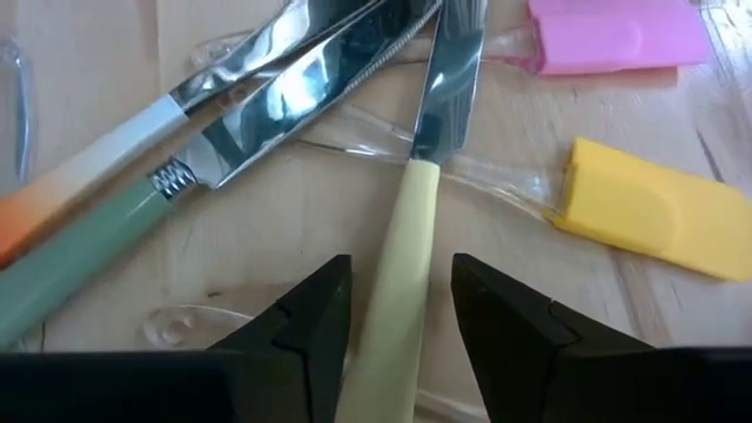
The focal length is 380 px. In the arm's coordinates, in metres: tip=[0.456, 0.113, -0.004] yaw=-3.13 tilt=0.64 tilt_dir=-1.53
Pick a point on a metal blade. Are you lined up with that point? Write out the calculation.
Metal blade: pixel (442, 125)
Going straight down, the gripper lands at: (412, 276)
Gap right in the image ≈ 0.011 m
Gap up in the image ≈ 0.046 m
Image right, in the arm's axes = (cos(yaw), sin(yaw)) = (cos(-3.13), sin(-3.13)) = (-1.000, -0.012)
Image up, in the arm's axes = (-sin(yaw), cos(yaw)) = (0.012, -1.000)
Move = gap right · image right + gap up · image up = 0.011 · (-1.000, -0.012) + 0.046 · (0.012, -1.000) = (-0.010, -0.046) m
New position = tip + move = (0.456, 0.113) + (-0.010, -0.046) = (0.446, 0.067) m
Length of the move = √((-0.010)² + (-0.046)²) = 0.047 m
Lined up (within 0.02 m)? 0.047 ≥ 0.02, so no
